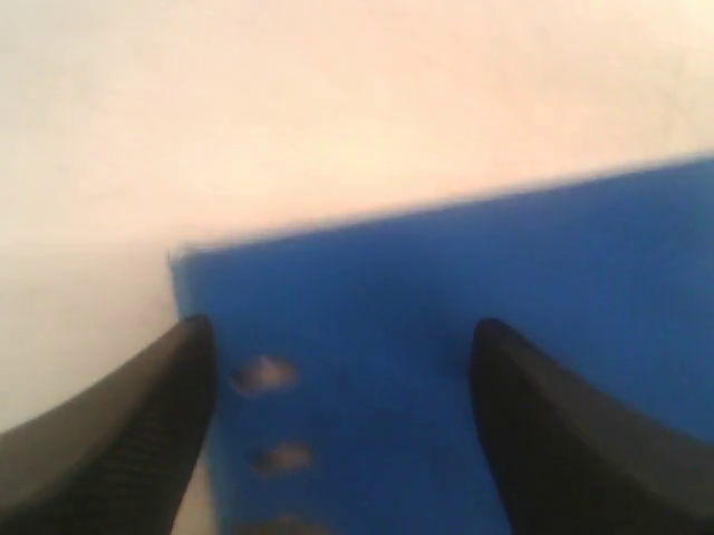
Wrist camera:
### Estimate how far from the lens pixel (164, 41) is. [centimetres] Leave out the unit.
18.7

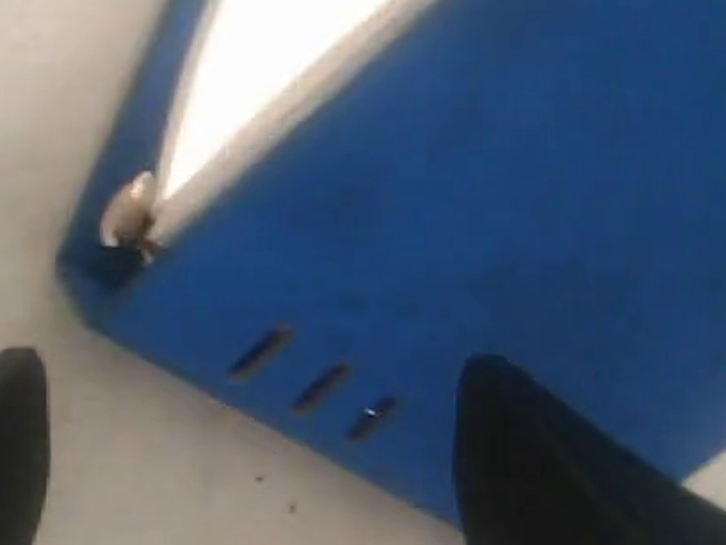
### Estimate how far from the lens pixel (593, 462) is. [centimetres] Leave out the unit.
9.4

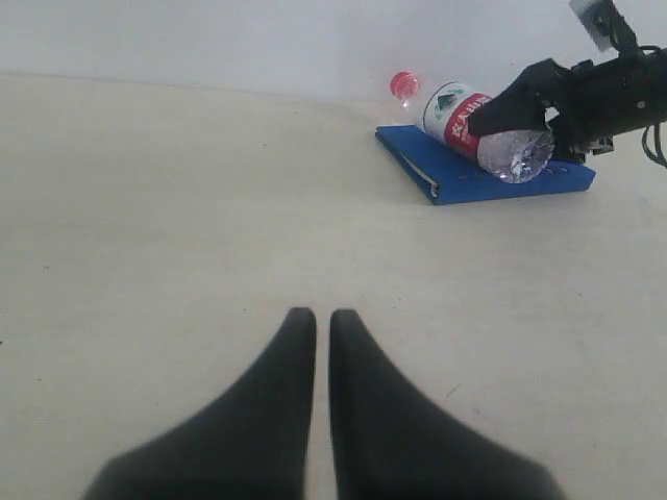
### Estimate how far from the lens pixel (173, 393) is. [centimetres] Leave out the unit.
28.9

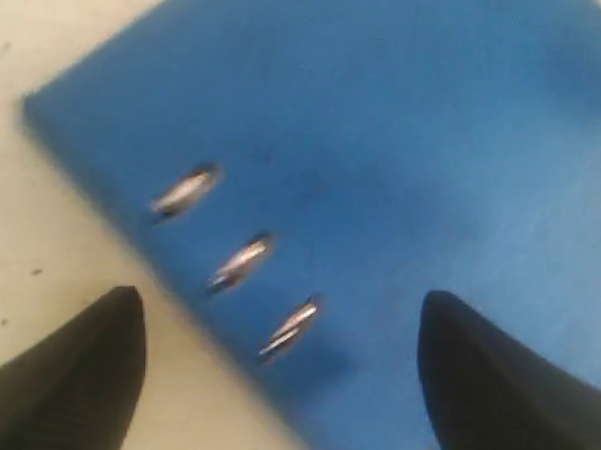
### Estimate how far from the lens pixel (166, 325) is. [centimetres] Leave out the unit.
13.3

